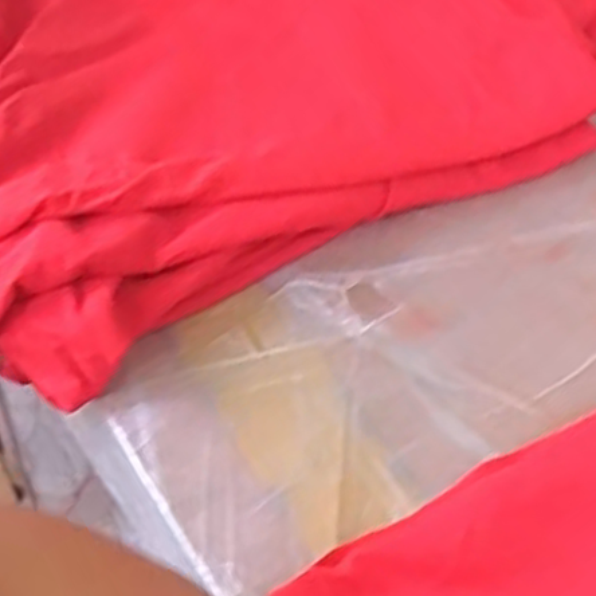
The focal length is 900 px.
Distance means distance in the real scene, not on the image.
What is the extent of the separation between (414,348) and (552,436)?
85mm

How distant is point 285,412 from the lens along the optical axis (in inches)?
19.06

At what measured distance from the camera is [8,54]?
1.922 feet

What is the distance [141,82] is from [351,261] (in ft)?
0.627

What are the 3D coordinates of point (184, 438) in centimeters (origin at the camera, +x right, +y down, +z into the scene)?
(-5.9, 7.2, 47.6)

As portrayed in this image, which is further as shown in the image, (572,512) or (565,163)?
(565,163)

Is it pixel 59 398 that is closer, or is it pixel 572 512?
pixel 572 512

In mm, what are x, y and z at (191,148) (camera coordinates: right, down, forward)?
(-65, -92, 545)

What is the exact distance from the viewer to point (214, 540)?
0.440 metres

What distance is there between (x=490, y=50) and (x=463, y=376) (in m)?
0.252

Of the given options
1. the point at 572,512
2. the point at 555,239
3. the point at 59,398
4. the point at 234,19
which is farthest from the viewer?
the point at 234,19

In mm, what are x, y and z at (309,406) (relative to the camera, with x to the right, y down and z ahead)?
(5, 56, 487)

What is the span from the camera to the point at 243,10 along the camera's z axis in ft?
2.168

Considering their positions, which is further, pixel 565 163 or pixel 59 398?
pixel 565 163

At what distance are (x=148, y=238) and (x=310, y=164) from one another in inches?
4.69

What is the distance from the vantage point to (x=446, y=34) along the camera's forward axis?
638 mm

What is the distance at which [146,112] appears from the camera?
0.570m

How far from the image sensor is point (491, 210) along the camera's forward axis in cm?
58.1

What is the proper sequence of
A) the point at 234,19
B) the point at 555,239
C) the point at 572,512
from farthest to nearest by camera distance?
the point at 234,19, the point at 555,239, the point at 572,512

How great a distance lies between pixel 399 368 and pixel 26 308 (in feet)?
0.670

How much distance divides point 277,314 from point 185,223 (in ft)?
0.243

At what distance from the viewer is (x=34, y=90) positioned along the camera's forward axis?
0.571m

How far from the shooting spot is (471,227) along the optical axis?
57.2cm
